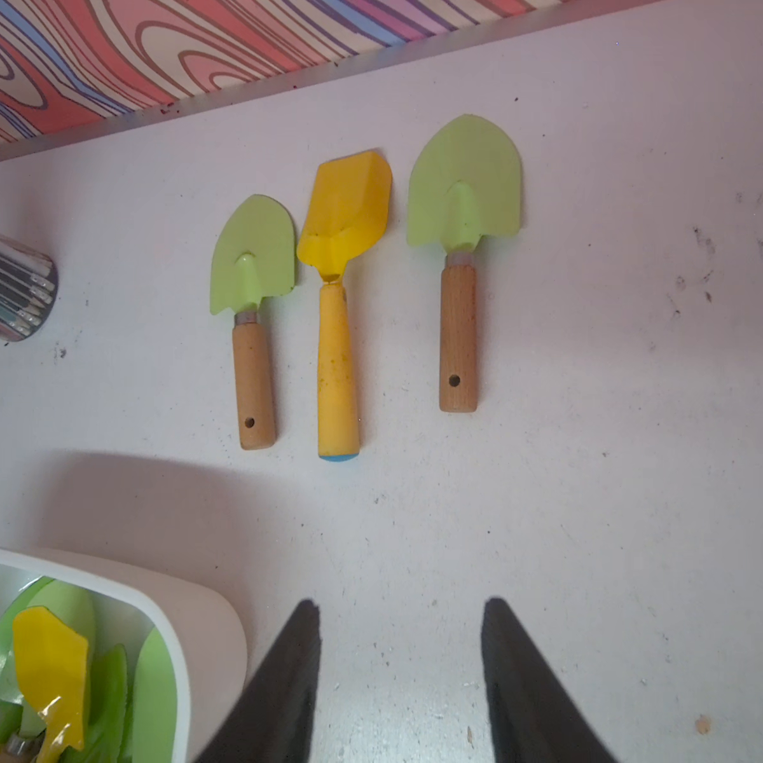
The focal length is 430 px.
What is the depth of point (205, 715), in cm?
21.5
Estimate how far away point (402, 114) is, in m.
0.31
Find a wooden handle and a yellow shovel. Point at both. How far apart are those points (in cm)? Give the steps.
Wooden handle: pixel (459, 279), depth ≈ 25.0 cm
Yellow shovel: pixel (349, 205), depth ≈ 28.4 cm
Offset in the image plane ≈ 8.7 cm
Depth offset = 28.4 - 25.0 = 3.4 cm
Total distance = √(offset in the image plane² + depth offset²) = √(8.7² + 3.4²) = 9.3 cm
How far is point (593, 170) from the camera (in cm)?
26.0
